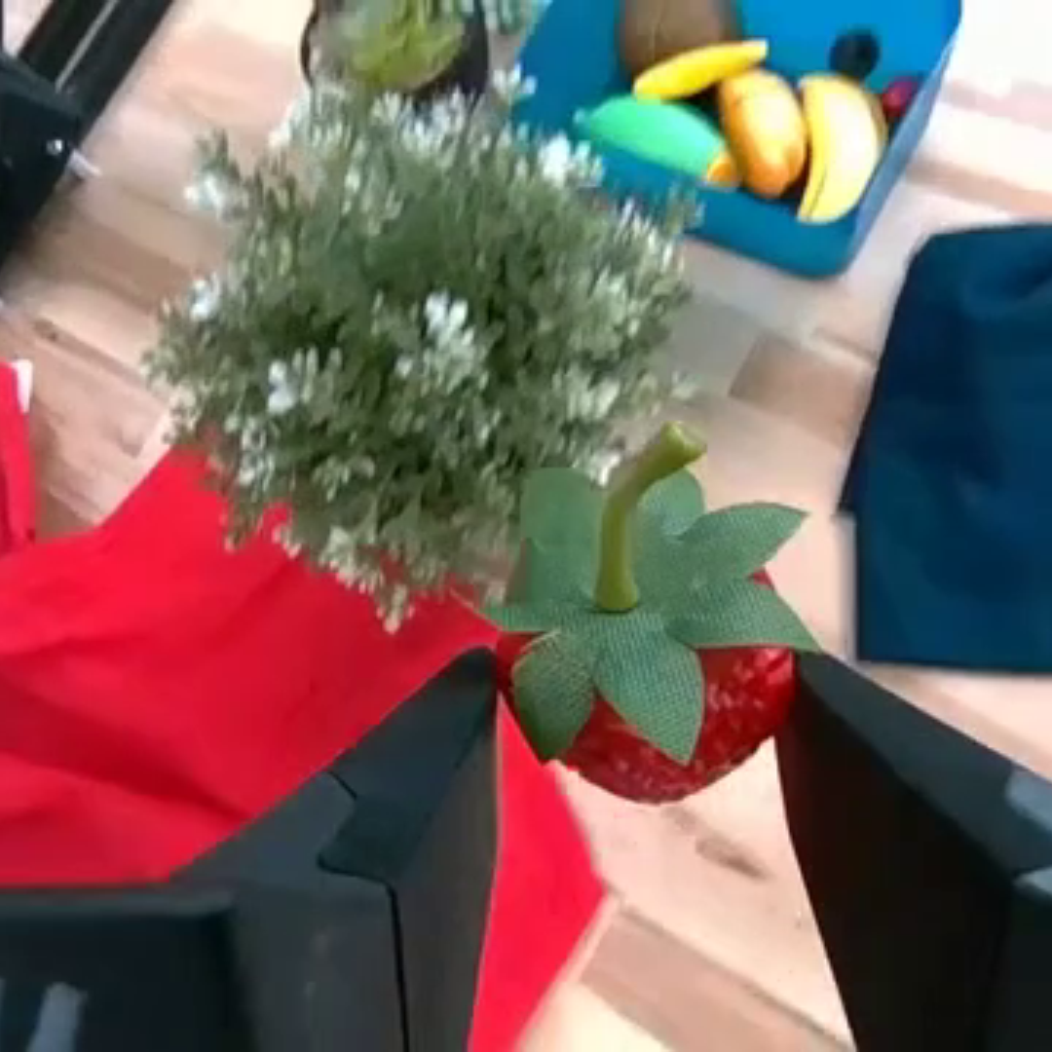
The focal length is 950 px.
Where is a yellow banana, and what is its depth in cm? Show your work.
Position in the image: (843, 147)
Endpoints: (807, 149), (883, 149)
Size in pixels = 883 - 807 = 76 px
True size ~ 3.4 cm
Depth = focal length * true size / size in pixels = 950 * 3.4 / 76 = 42.5 cm
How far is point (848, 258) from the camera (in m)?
0.435
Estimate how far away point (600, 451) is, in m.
0.311
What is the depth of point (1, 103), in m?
0.445
